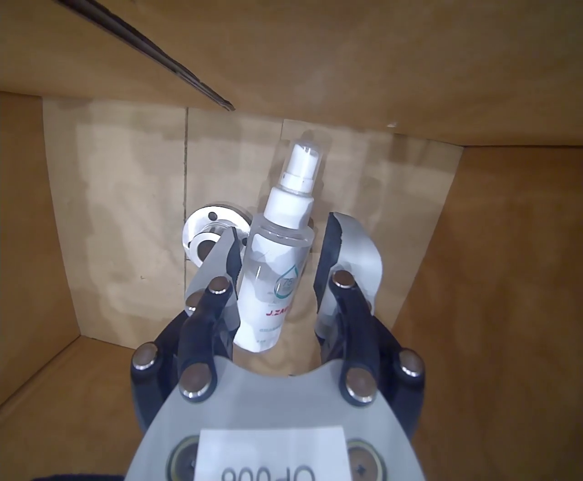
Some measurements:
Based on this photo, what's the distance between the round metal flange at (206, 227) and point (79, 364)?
~191 mm
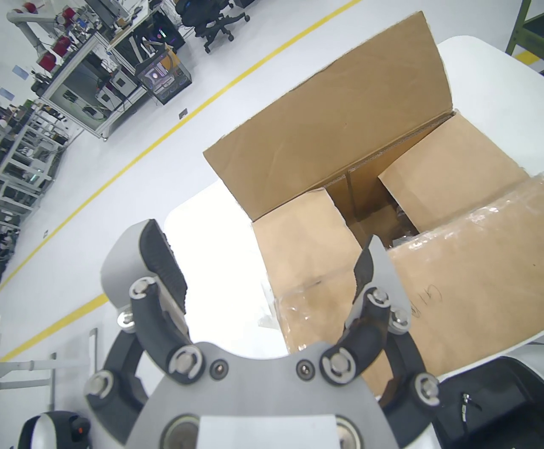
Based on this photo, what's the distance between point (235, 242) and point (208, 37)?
~2997 mm
